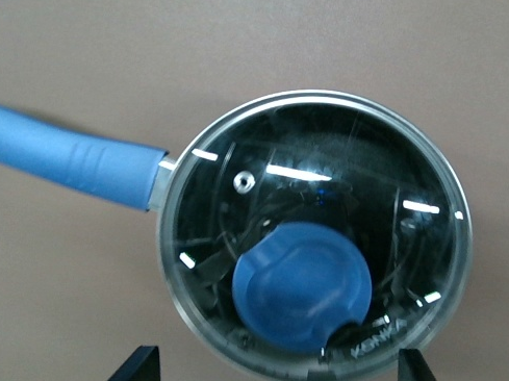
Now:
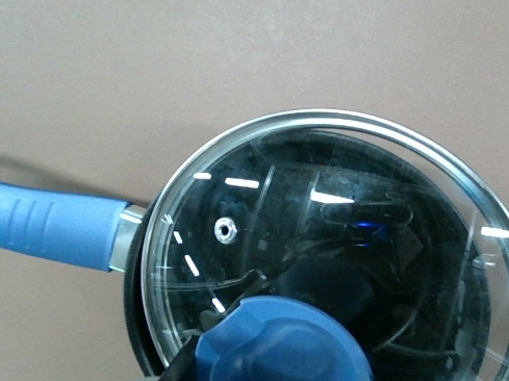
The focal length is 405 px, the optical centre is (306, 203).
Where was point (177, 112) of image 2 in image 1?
[200, 78]
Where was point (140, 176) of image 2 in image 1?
[164, 134]
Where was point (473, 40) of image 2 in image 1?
[463, 25]
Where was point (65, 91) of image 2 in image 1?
[97, 54]
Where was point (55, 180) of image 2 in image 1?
hidden
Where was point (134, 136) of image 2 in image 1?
[160, 98]
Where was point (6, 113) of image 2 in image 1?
[42, 72]
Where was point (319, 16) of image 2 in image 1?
out of view
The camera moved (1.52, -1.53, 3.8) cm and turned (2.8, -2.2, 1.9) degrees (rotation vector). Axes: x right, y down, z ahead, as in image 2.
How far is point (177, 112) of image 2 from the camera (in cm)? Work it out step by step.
Same point in image 1: (200, 78)
Lens distortion: small
Corrected for the turn = (200, 78) rotated by (-2.8, 2.2, -1.9) degrees = (214, 104)
Parallax in x = 214 - 177 = 37 px
Pixels from centre = 214 - 306 = -92 px
Depth = (focal length · move right - pixels from centre · move ahead) / parallax = (405 · 1.52 - (-92) · 3.8) / 37 = (615.6 - (-349.6)) / 37 = 965.2 / 37 = 26.1 cm
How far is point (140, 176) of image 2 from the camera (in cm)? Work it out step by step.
Same point in image 1: (164, 134)
Lens distortion: small
Corrected for the turn = (164, 134) rotated by (-2.8, 2.2, -1.9) degrees = (180, 159)
Parallax in x = 180 - 140 = 40 px
Pixels from centre = 180 - 306 = -126 px
Depth = (focal length · move right - pixels from centre · move ahead) / parallax = (405 · 1.52 - (-126) · 3.8) / 40 = (615.6 - (-478.8)) / 40 = 1094.4 / 40 = 27.4 cm
